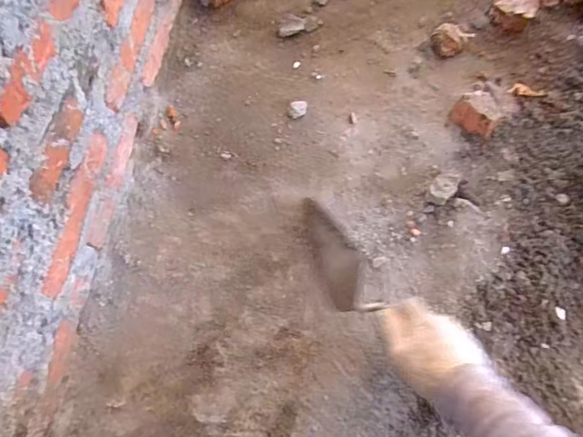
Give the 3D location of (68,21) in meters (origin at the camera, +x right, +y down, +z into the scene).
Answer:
(-0.211, -0.186, 0.445)

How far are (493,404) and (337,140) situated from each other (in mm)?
408

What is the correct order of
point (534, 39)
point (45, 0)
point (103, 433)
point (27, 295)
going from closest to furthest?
point (45, 0) → point (27, 295) → point (103, 433) → point (534, 39)

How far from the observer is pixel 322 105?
0.708 meters

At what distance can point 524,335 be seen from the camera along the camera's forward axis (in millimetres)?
597

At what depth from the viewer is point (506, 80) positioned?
2.361 ft

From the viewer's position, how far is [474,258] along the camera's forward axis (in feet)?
2.031

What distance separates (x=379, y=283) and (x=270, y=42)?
16.26 inches

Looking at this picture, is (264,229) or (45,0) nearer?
(45,0)

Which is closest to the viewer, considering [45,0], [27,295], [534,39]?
[45,0]

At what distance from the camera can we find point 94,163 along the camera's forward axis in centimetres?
53.5

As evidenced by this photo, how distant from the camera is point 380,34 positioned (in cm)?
74.6

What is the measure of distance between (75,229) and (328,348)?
333mm

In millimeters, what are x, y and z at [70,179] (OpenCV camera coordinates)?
(-234, -42, 496)

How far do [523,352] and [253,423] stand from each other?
348 millimetres

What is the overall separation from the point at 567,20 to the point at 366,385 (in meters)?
0.662

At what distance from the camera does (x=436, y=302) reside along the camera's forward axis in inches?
23.92

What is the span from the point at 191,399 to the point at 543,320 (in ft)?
1.482

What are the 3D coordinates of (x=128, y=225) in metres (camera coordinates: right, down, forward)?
(-0.222, 0.010, 0.640)

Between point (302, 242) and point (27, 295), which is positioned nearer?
point (27, 295)

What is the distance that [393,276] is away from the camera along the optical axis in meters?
0.627

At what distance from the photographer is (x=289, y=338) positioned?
60.0cm

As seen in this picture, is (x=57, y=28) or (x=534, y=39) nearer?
(x=57, y=28)
